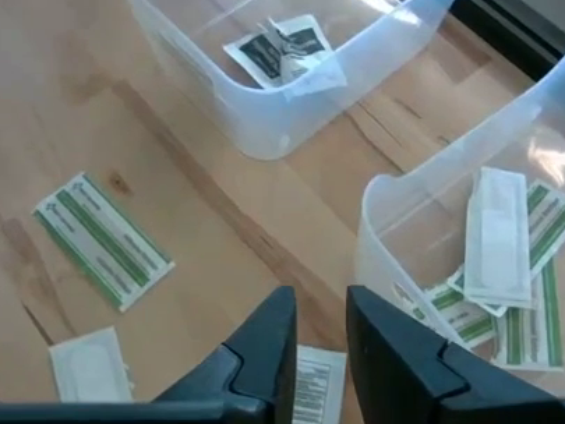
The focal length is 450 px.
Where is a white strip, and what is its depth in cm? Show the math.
Position in the image: (87, 359)
Edges: (57, 382), (123, 363)
Size in pixels = √((123 - 57)² + (382 - 363)²) = 69 px
Real size ≈ 3.5 cm
Distance from the camera = focal length · real size / size in pixels = 450 · 3.5 / 69 = 22.8 cm
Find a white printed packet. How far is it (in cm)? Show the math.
Position in the image: (282, 52)
Edges: (256, 81), (327, 41)
Size in pixels = √((327 - 256)² + (81 - 41)²) = 81 px
Real size ≈ 5.8 cm
Distance from the camera = focal length · real size / size in pixels = 450 · 5.8 / 81 = 32.2 cm
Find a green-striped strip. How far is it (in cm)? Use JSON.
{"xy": [99, 233], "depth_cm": 27.1}
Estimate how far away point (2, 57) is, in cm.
31.7
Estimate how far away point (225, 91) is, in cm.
23.2
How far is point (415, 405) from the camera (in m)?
0.068
